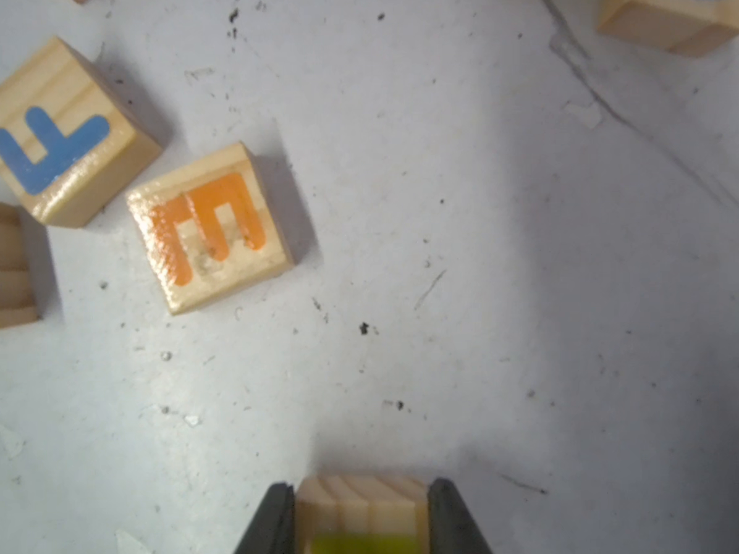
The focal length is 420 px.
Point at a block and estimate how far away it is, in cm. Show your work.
Location: (60, 136)
Edges: (8, 185), (112, 92)
Apparent span = sqrt((112 - 8)**2 + (185 - 92)**2) = 140 px
Real span ~ 3.1 cm
Distance from the camera = focal length * real span / apparent span = 420 * 3.1 / 140 = 9.3 cm
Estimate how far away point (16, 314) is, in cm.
10.2
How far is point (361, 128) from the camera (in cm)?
11.2
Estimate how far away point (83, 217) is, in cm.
10.6
